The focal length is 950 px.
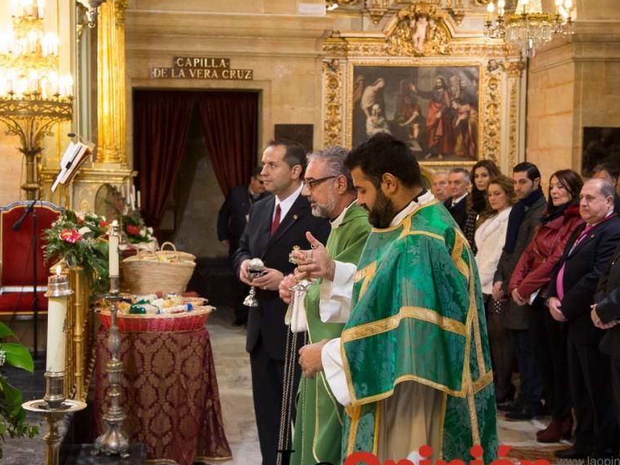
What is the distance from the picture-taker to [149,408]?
17.4ft

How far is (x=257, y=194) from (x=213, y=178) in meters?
2.31

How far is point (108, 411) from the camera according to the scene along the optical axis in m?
4.96

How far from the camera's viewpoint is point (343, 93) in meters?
12.6

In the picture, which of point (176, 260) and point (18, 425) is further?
point (176, 260)

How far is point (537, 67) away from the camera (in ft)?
41.5

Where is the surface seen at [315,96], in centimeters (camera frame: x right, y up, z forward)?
(7, 166, 1160)

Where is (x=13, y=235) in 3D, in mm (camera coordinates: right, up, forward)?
(-2250, -22, 7176)

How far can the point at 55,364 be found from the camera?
251 cm

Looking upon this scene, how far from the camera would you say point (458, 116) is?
12.7 meters

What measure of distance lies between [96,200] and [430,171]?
5516 millimetres

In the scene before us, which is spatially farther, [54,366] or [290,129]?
[290,129]

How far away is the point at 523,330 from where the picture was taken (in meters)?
6.59

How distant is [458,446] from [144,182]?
9.25 metres

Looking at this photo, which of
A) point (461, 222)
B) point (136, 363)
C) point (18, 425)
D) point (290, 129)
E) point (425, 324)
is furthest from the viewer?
point (290, 129)

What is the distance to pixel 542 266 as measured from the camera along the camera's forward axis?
19.9 ft

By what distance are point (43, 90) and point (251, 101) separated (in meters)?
4.88

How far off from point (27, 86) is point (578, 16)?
23.4 ft

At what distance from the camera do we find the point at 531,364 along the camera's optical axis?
21.6 feet

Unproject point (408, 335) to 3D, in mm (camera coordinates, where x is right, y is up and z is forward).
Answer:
(292, -304, 2807)

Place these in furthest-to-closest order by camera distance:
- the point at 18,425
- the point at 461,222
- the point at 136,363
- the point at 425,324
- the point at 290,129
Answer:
the point at 290,129 → the point at 461,222 → the point at 136,363 → the point at 425,324 → the point at 18,425

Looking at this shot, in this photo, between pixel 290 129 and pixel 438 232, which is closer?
pixel 438 232

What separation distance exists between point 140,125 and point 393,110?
337 centimetres
